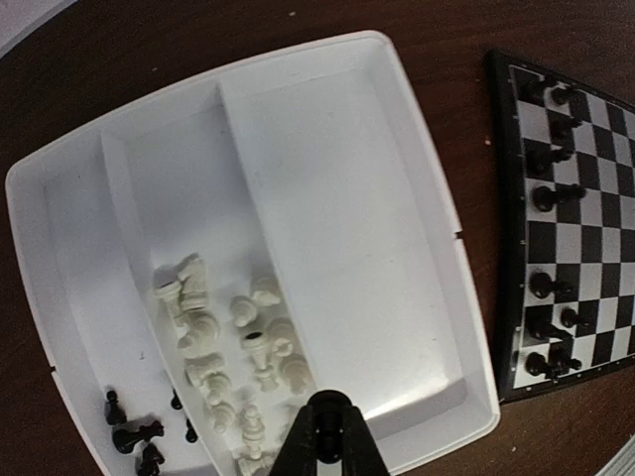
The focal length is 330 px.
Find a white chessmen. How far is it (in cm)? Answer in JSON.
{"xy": [243, 309], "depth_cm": 19.8}
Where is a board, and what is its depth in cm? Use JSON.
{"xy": [580, 242], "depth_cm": 22.0}
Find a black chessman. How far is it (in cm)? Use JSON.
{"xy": [124, 438], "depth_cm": 18.1}
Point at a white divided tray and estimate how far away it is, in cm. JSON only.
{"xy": [288, 163], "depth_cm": 20.7}
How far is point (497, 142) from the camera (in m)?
0.23
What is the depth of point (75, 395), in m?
0.16
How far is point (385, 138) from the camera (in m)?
0.21
